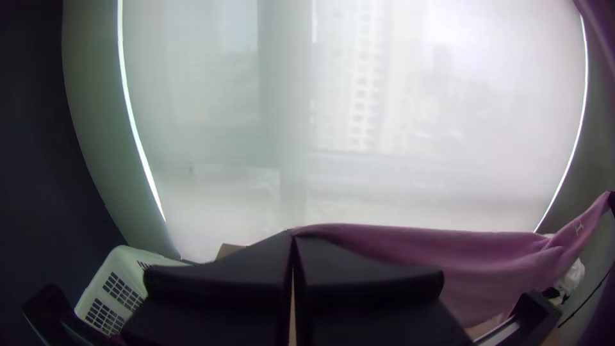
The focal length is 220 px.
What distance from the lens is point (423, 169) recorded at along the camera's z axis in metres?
0.564

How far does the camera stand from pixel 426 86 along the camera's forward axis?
0.443m

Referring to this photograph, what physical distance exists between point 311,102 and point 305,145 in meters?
0.118

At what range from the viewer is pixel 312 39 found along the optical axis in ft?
1.433

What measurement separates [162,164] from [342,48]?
689mm

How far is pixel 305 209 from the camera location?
0.703 m

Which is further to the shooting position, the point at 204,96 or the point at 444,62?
the point at 204,96

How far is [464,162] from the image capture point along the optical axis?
52.5cm

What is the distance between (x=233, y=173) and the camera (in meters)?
0.672

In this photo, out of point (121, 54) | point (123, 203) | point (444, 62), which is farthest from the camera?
point (123, 203)

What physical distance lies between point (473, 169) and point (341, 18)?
589 mm

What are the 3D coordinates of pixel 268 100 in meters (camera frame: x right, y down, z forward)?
(-0.061, -0.196, 0.537)

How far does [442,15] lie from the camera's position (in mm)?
328

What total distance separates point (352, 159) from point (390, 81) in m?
0.235

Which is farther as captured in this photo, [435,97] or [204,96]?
[204,96]

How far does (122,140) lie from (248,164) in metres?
0.562

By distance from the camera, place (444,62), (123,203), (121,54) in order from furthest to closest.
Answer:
(123,203) > (121,54) > (444,62)

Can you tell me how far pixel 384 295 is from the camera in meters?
0.039

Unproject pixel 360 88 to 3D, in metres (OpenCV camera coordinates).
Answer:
(0.166, -0.213, 0.484)

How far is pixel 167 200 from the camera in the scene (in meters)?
0.796

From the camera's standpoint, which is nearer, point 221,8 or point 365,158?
point 221,8

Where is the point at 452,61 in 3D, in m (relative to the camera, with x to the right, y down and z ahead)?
(0.403, -0.291, 0.387)

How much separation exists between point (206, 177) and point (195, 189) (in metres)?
0.084
